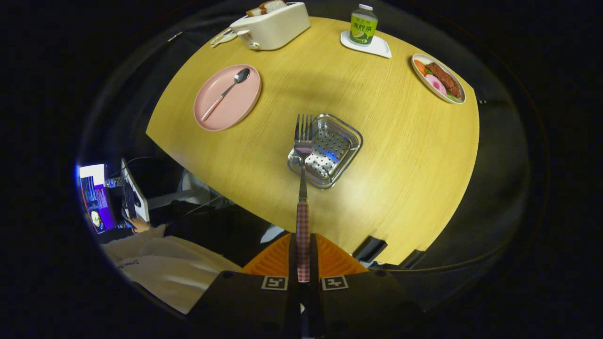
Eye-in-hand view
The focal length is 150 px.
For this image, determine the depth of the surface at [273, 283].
60 mm
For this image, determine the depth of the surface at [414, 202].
268 mm
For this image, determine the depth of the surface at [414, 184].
265 mm
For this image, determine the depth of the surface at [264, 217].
320 mm
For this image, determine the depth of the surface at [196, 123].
323 mm
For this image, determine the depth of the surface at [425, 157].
257 mm
